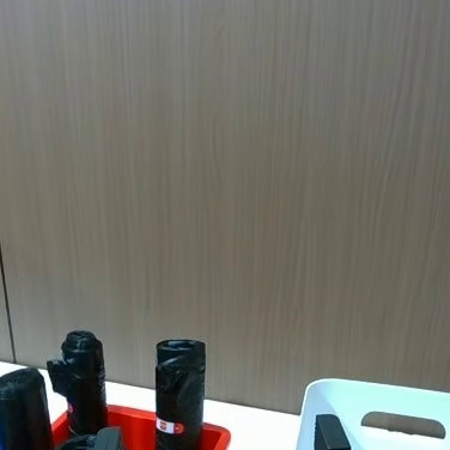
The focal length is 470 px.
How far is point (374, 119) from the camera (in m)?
0.484
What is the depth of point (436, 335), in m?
0.529
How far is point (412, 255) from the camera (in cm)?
51.2
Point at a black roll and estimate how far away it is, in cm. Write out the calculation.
Position in the image: (180, 371)
Edges: (157, 425), (201, 425)
Size in pixels = 201 - 157 = 44 px
Actual size ≈ 4.1 cm
Distance from the camera = focal length * actual size / size in pixels = 470 * 4.1 / 44 = 43.8 cm
